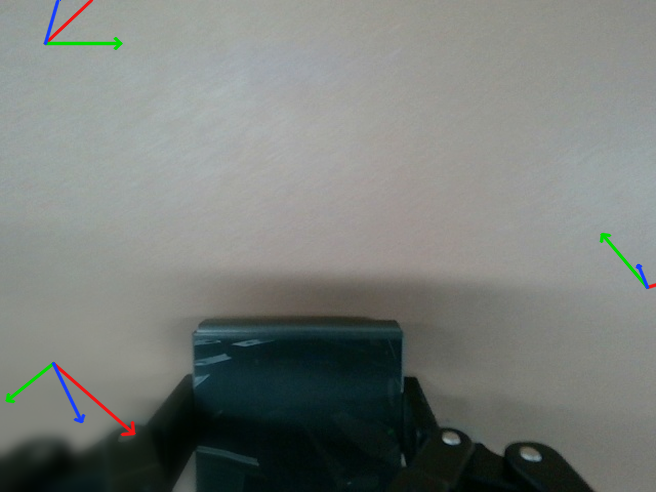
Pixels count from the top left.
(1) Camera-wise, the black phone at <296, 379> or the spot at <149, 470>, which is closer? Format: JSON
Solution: {"estimate": "spot at <149, 470>"}
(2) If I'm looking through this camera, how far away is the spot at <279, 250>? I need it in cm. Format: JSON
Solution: {"estimate_cm": 15.3}
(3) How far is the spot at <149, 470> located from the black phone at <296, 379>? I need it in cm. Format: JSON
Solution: {"estimate_cm": 5.4}
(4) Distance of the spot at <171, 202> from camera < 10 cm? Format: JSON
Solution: {"estimate": false}
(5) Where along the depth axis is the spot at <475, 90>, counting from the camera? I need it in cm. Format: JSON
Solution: {"estimate_cm": 15.3}
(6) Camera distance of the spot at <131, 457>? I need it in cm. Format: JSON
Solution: {"estimate_cm": 10.1}
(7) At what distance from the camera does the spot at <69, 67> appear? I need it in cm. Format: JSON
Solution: {"estimate_cm": 14.6}
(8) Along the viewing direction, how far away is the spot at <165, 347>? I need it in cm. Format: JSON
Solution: {"estimate_cm": 15.3}
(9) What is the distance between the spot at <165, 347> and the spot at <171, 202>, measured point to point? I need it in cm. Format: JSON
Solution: {"estimate_cm": 5.6}
